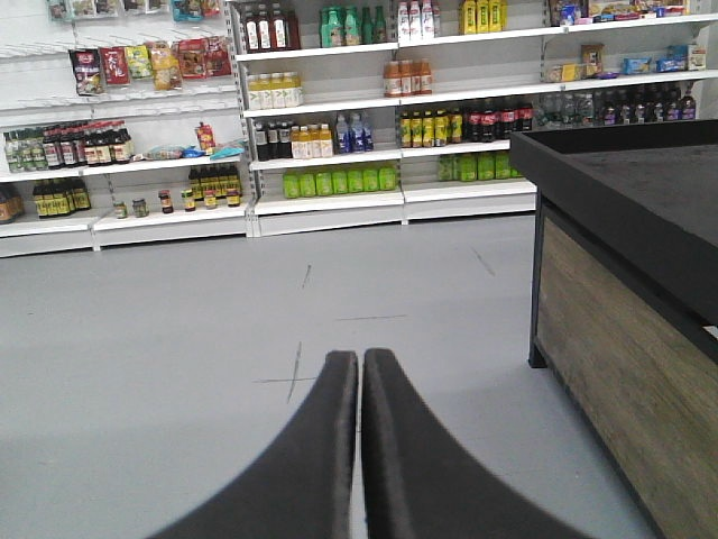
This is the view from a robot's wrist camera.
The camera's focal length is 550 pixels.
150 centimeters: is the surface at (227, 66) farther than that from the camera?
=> yep
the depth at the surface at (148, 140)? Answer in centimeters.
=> From the lens, the surface at (148, 140) is about 339.7 centimeters away.
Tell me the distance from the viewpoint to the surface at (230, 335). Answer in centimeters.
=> The surface at (230, 335) appears at a camera distance of 211.3 centimeters.
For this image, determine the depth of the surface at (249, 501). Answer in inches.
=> The surface at (249, 501) has a depth from the camera of 2.6 inches.
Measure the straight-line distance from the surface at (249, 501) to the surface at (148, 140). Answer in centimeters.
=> The vector from the surface at (249, 501) to the surface at (148, 140) has a length of 362.6 centimeters.
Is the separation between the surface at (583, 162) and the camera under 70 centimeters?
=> nope
